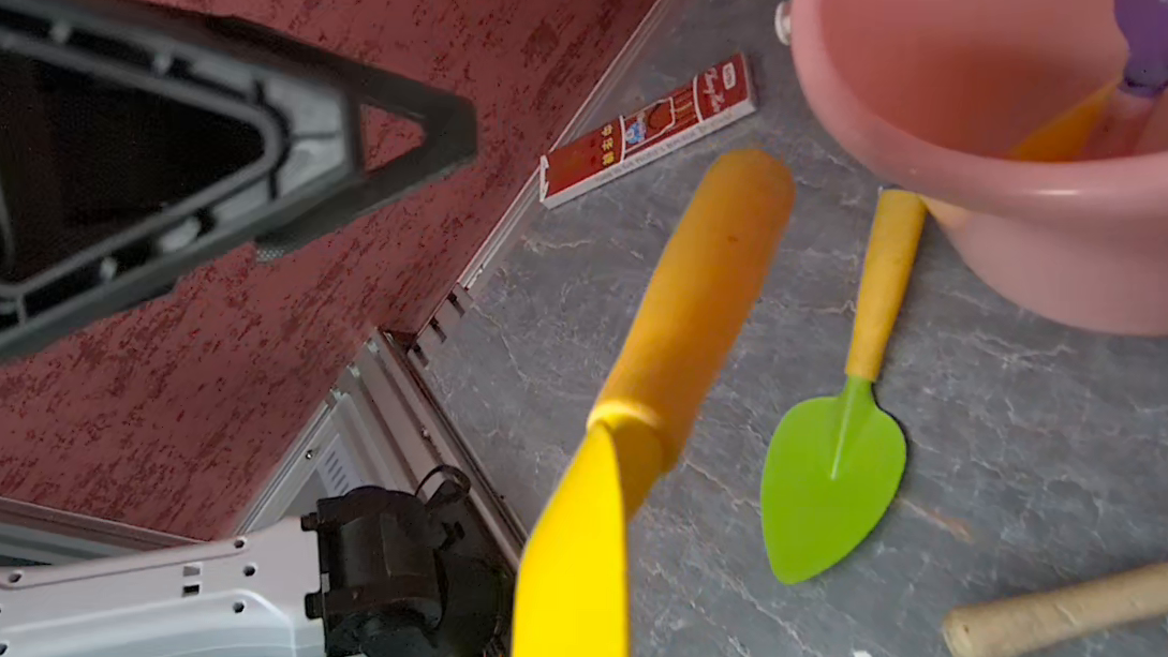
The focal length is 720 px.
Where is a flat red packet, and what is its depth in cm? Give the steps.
Location: (650, 128)
Edges: (543, 187), (752, 78)
Size in pixels = √((752 − 543)² + (187 − 78)²) = 236 px
Actual size ≈ 18.7 cm
Depth = focal length × actual size / size in pixels = 720 × 18.7 / 236 = 57.1 cm
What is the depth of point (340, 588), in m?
0.393
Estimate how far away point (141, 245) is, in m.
0.123
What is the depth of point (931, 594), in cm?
35.1
